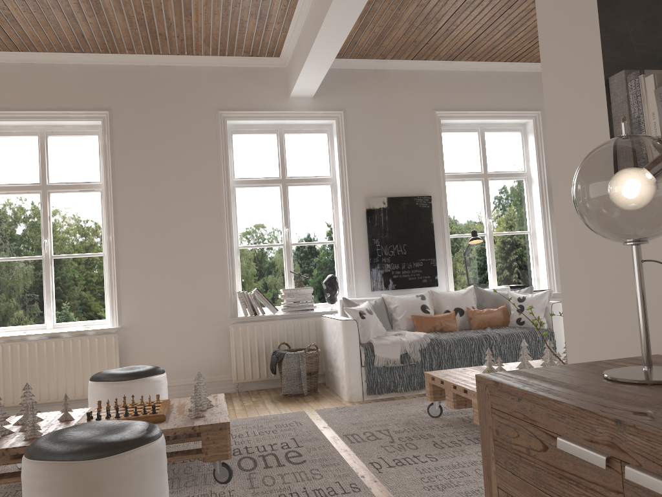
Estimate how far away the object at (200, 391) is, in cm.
310.1
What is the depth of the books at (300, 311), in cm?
544.5
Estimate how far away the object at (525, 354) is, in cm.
365.9
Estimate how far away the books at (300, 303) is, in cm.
544.8
